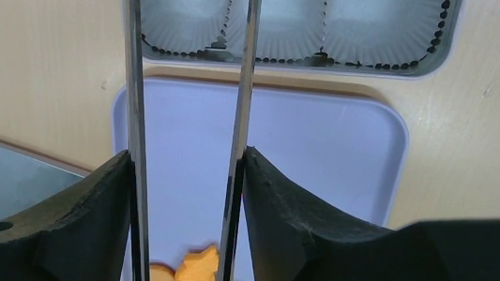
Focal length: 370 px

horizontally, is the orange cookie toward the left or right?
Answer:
left
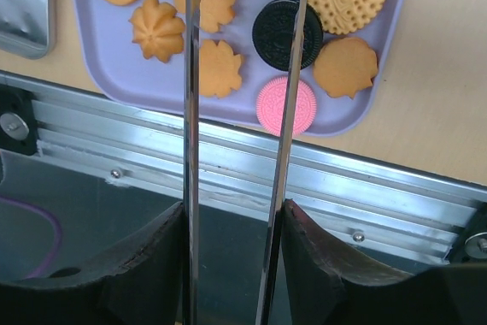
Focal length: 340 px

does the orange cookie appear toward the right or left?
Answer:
left
